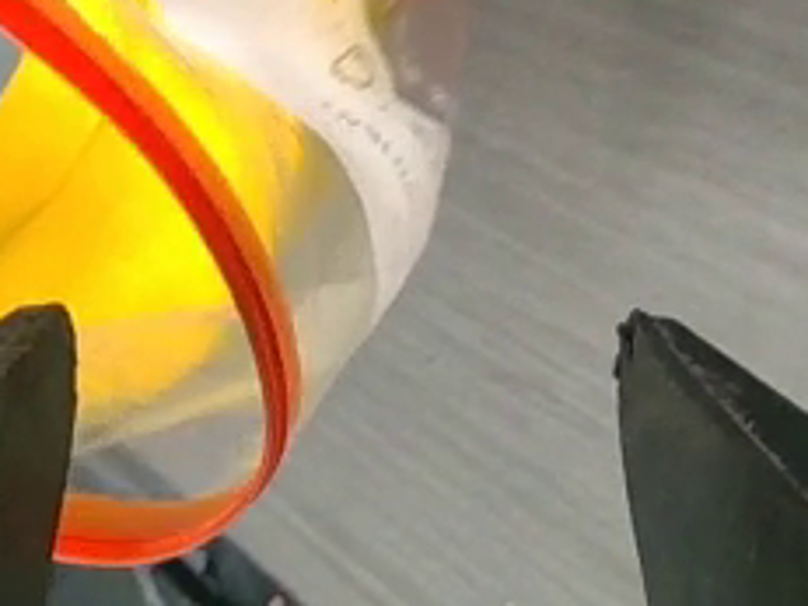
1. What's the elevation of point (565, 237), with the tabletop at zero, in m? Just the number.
0.000
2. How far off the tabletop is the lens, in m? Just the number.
0.265
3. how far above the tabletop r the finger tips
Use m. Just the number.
0.170
